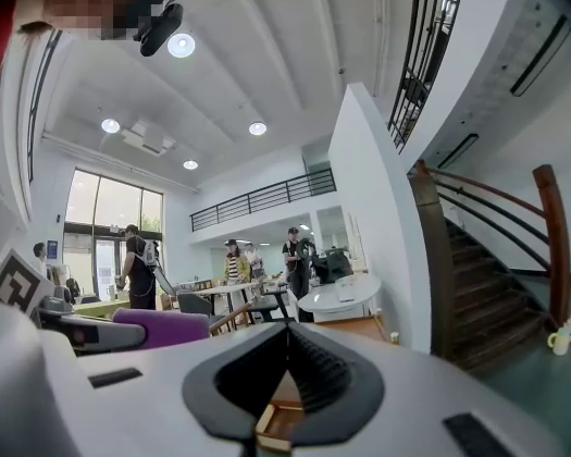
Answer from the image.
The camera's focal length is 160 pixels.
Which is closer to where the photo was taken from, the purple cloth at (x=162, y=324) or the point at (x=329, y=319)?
The purple cloth at (x=162, y=324).
